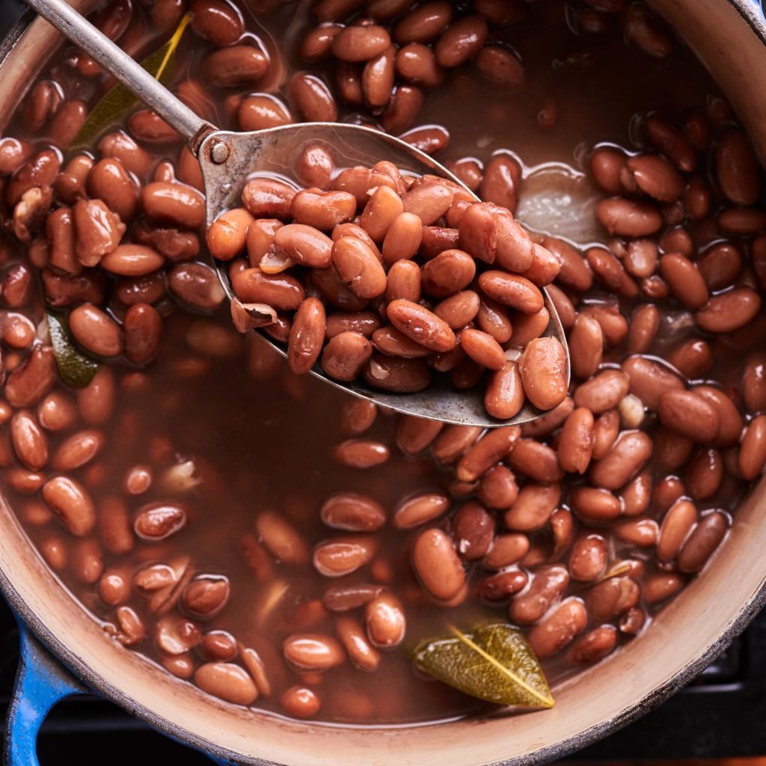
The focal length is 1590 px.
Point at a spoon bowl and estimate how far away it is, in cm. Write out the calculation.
Position in the image: (345, 150)
Opposite edges: (256, 132), (492, 426)
Span in pixels = √((492 - 256)² + (426 - 132)²) = 377 px
Real span ≈ 8.7 cm
Distance = focal length · real span / span in pixels = 1590 · 8.7 / 377 = 36.7 cm
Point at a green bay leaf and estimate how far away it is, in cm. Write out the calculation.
Position in the image: (488, 666)
Opposite edges: (417, 645), (546, 682)
Span in pixels = √((546 - 417)² + (682 - 645)²) = 134 px
Real span ≈ 3.2 cm
Distance = focal length · real span / span in pixels = 1590 · 3.2 / 134 = 38.0 cm
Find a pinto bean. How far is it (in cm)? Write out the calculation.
Position in the image: (737, 167)
Opposite edges: (729, 130), (745, 204)
Span in pixels = √((745 - 729)² + (204 - 130)²) = 76 px
Real span ≈ 1.8 cm
Distance = focal length · real span / span in pixels = 1590 · 1.8 / 76 = 37.7 cm
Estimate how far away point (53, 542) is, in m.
0.384
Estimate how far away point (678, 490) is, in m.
0.390
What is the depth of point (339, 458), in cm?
38.6
